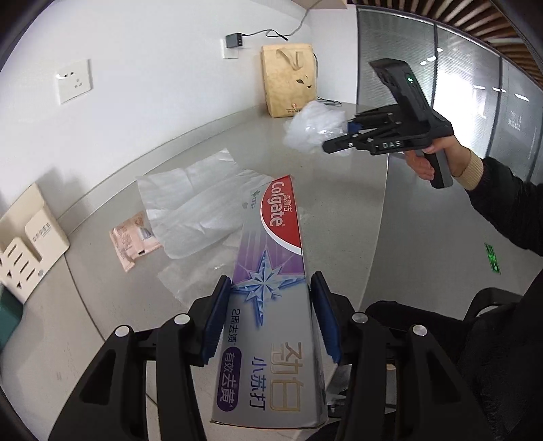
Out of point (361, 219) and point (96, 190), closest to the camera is point (361, 219).
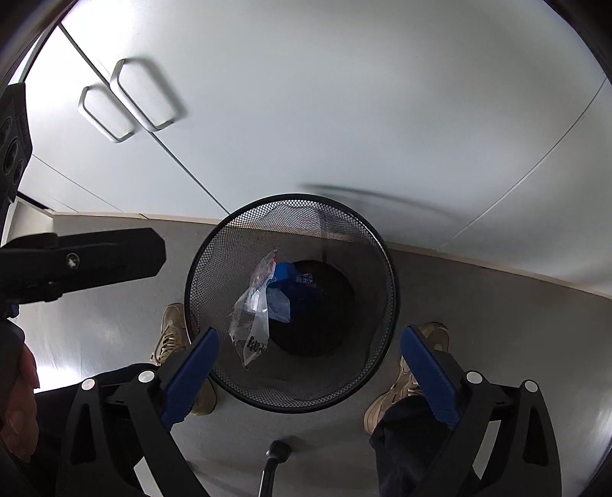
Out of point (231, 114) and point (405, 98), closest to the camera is point (405, 98).
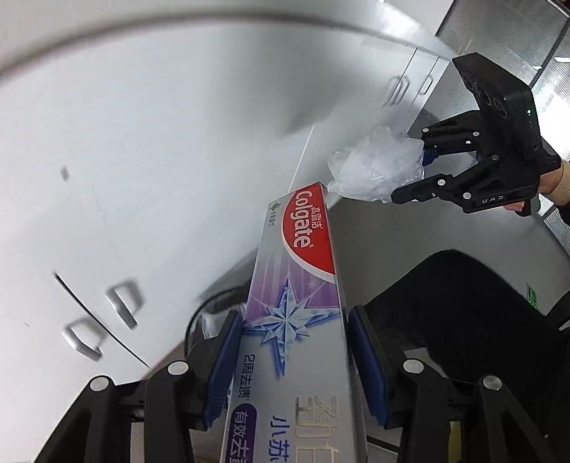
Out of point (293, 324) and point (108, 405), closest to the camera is point (108, 405).
